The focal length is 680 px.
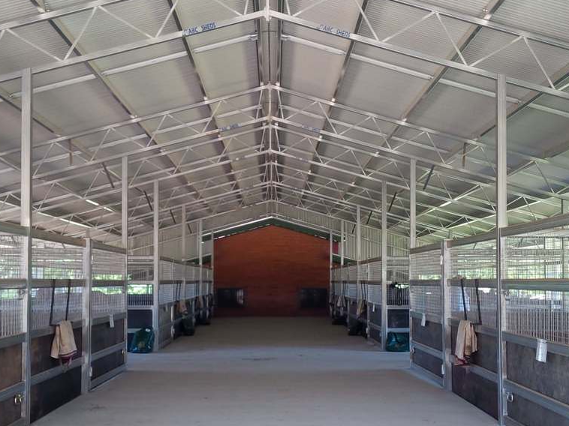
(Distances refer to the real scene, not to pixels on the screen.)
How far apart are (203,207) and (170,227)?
2257 millimetres

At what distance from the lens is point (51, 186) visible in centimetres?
1962

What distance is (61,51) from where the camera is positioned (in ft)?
33.1

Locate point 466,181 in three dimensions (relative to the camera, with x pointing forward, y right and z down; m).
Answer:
(17.95, 4.81, -0.84)

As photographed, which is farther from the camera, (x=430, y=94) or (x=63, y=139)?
(x=63, y=139)

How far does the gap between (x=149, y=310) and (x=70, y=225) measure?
554 inches

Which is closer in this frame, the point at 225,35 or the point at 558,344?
the point at 558,344

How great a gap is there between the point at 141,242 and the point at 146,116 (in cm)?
2007

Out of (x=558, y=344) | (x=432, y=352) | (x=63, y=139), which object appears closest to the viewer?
(x=558, y=344)

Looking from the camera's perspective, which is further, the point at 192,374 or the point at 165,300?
the point at 165,300

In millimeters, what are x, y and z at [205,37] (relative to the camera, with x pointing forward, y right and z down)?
(10838, -1244, -2767)

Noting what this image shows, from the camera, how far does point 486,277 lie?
8110 mm

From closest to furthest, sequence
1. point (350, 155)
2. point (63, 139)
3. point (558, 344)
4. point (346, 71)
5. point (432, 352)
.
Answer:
point (558, 344), point (432, 352), point (346, 71), point (63, 139), point (350, 155)

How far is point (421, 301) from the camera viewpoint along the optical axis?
11.1 m

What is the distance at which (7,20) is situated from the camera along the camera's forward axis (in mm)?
8737

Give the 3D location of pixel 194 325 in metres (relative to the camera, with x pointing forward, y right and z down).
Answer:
(21.62, -2.86, 3.60)

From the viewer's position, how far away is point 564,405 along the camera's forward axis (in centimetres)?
546

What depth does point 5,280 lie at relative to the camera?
6.57 meters

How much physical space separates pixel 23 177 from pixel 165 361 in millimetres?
5792

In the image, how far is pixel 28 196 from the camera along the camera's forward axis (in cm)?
802

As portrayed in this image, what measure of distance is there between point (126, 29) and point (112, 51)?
0.53m

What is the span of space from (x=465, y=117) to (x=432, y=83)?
6.43 ft

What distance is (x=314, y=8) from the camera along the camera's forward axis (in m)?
9.80
